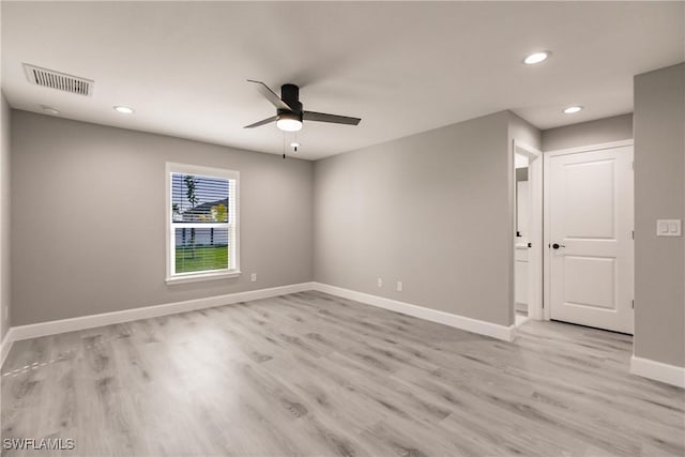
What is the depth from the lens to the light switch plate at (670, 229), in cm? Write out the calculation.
Edge pixels: (656, 227), (682, 227)
Physical size across the view ~ 20.8 cm
Size in the image = 682 - 656 = 26 px
Focal length ~ 310 px
Depth = focal length * physical size / size in the image = 310 * 20.8 / 26 = 248.0 cm
